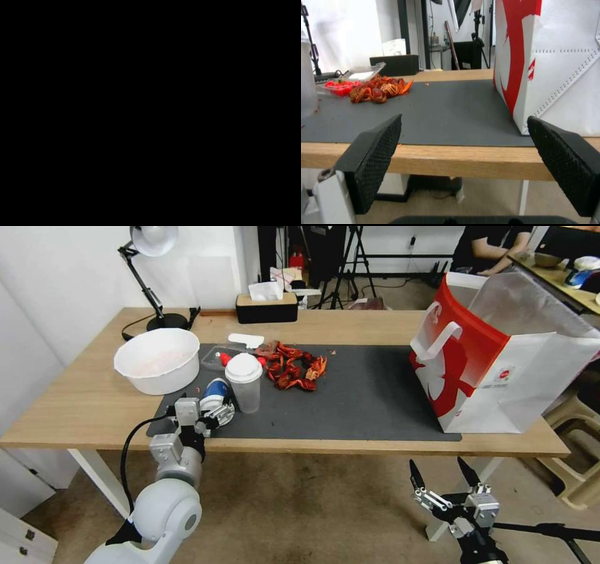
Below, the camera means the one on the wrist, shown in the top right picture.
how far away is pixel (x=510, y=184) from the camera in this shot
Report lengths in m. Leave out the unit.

1.279

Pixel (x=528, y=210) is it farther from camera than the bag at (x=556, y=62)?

Yes.

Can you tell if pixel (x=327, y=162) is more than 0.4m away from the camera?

No.

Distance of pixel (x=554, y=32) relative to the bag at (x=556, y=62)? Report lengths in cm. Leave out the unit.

3.0

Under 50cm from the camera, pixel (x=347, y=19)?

No.

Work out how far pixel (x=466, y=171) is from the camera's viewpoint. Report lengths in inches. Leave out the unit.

7.8

